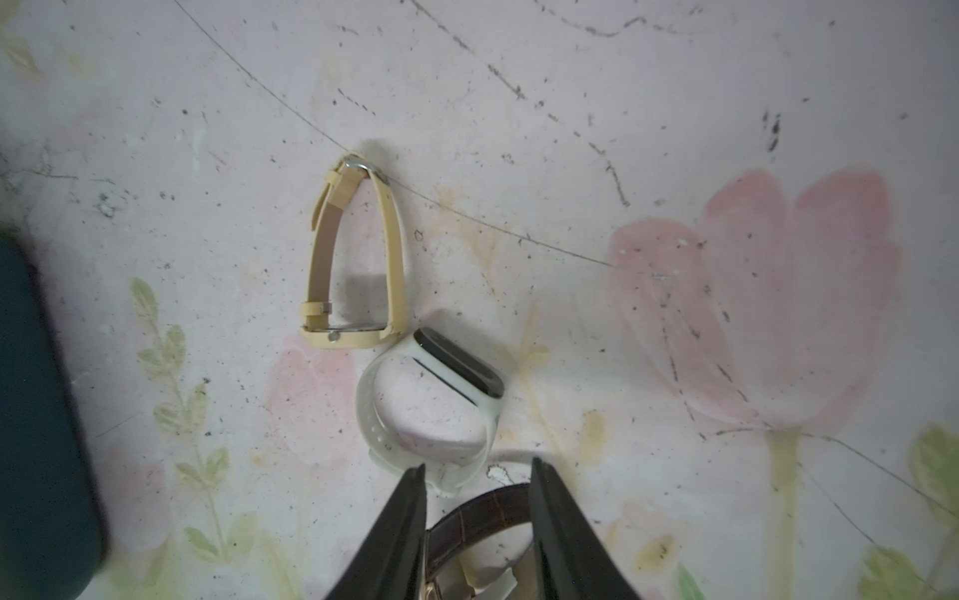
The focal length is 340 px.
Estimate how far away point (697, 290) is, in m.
0.139
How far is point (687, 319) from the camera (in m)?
0.141
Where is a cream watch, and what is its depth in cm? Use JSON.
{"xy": [344, 178], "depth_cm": 14.5}
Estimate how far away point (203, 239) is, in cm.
17.6
